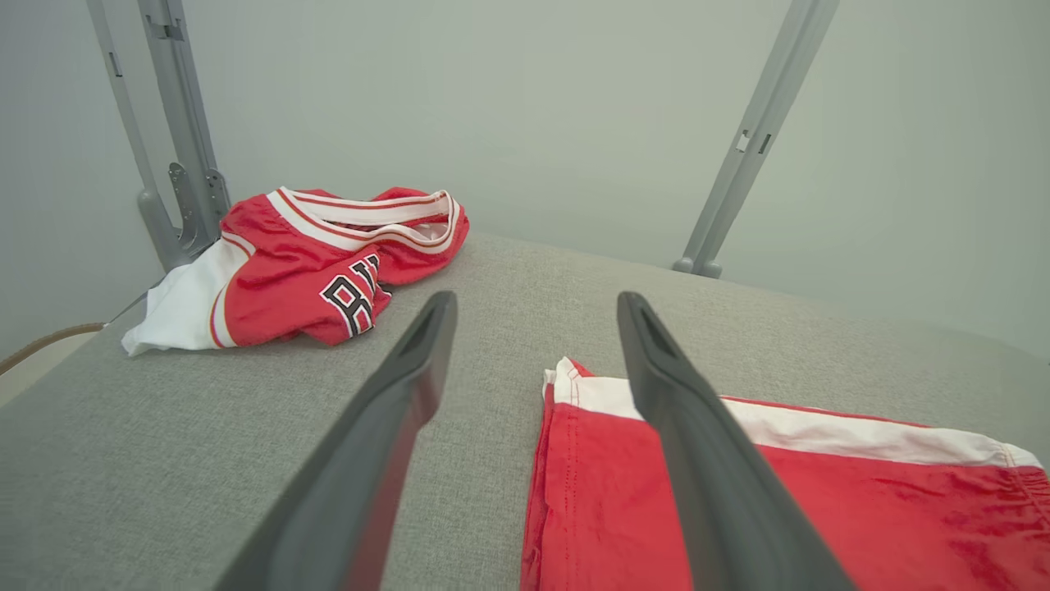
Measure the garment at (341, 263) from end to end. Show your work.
Real size ≈ 22.6 cm
Opposite edges: (169, 273), (452, 258)
Apparent size = sqrt((452 - 169)^2 + (273 - 258)^2) = 283 px
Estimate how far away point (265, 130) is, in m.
0.699
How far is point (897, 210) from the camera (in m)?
0.691
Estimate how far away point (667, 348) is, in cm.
8.5
